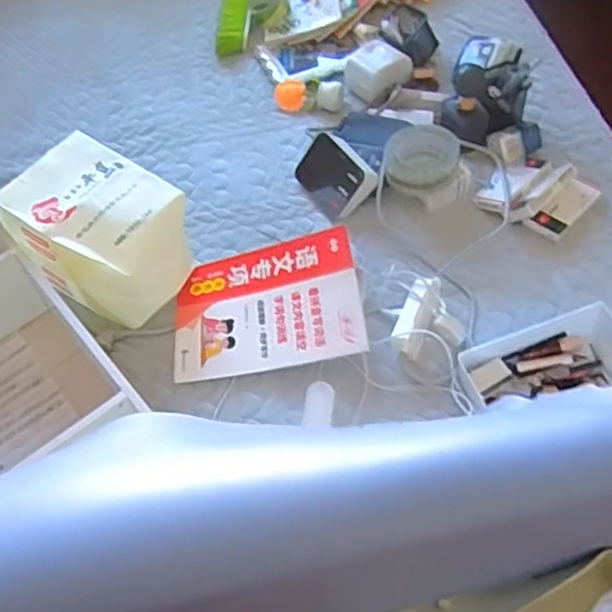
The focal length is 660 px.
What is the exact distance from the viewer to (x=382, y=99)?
1240mm

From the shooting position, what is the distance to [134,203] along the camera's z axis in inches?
37.30

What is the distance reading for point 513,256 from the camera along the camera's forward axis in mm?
1033

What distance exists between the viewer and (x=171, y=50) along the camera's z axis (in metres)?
1.393

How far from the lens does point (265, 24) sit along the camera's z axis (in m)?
1.375

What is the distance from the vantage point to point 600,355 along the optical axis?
92.3 centimetres

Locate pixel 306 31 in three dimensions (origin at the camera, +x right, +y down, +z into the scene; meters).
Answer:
(0.000, -0.574, 1.366)

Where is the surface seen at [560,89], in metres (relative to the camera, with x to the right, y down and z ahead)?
(0.470, -0.401, 1.217)

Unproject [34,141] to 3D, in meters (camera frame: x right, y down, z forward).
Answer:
(-0.531, -0.322, 1.269)

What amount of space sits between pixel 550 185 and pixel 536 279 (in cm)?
15.2

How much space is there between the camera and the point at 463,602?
442 millimetres

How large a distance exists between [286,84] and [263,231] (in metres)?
0.344

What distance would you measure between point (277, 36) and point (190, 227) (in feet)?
1.683

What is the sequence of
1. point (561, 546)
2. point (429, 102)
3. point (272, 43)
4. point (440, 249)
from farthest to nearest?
1. point (272, 43)
2. point (429, 102)
3. point (440, 249)
4. point (561, 546)

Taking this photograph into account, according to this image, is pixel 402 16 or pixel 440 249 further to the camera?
pixel 402 16

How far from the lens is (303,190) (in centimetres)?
115.8

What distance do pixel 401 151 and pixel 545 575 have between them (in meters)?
0.765

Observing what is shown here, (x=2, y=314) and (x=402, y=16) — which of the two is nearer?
(x=2, y=314)

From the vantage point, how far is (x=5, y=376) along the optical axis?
0.978 meters

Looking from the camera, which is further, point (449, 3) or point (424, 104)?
point (449, 3)

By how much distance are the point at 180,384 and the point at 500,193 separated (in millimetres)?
592

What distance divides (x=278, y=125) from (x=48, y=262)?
51.8 centimetres

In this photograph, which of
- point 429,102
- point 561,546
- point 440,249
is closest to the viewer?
point 561,546
